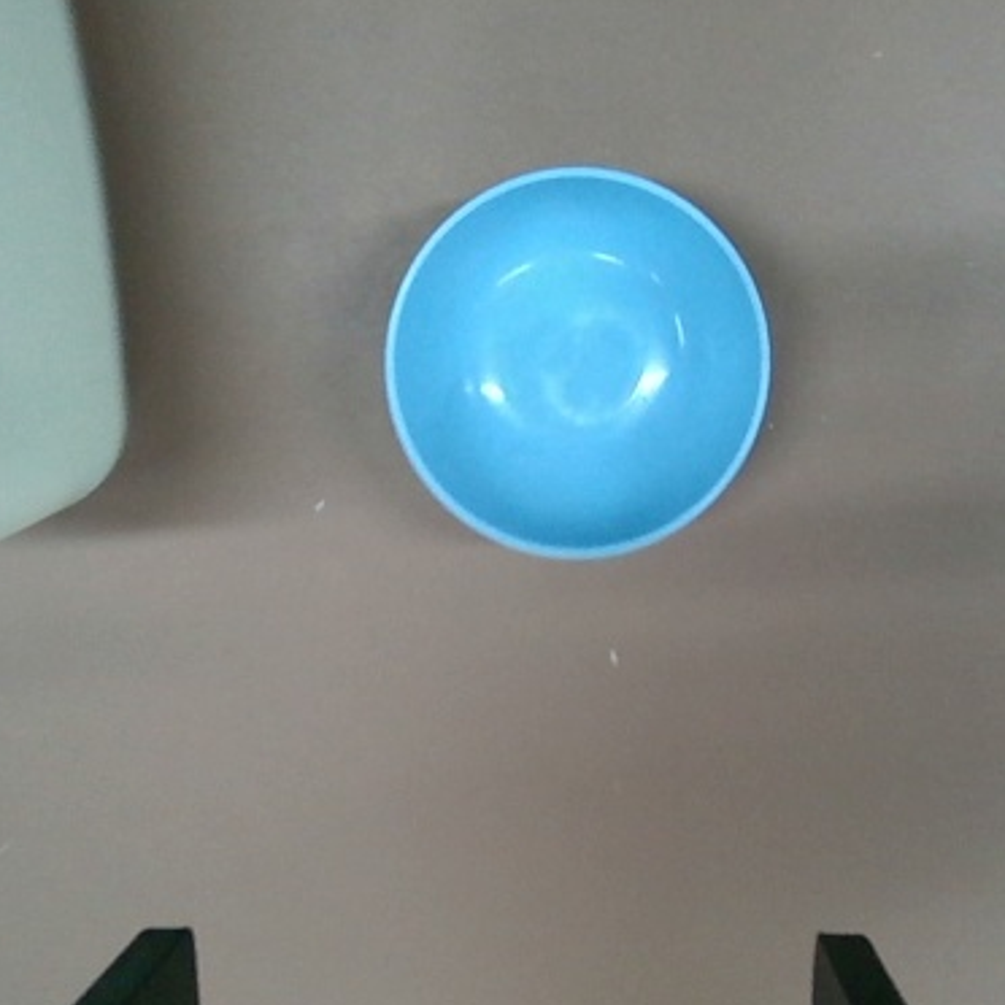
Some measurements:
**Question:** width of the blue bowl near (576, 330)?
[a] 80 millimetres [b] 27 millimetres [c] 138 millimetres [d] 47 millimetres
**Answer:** [c] 138 millimetres

